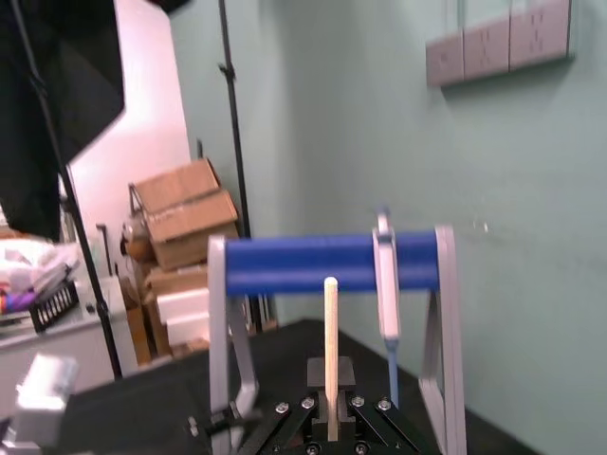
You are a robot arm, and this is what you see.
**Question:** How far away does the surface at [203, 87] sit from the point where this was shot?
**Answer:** 81.6 inches

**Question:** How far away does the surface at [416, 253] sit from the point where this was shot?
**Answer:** 17.4 inches

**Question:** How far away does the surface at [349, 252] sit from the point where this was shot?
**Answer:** 17.6 inches

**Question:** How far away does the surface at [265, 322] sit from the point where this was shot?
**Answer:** 69.9 inches

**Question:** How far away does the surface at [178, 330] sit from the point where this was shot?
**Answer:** 65.2 inches

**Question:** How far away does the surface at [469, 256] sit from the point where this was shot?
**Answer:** 31.5 inches

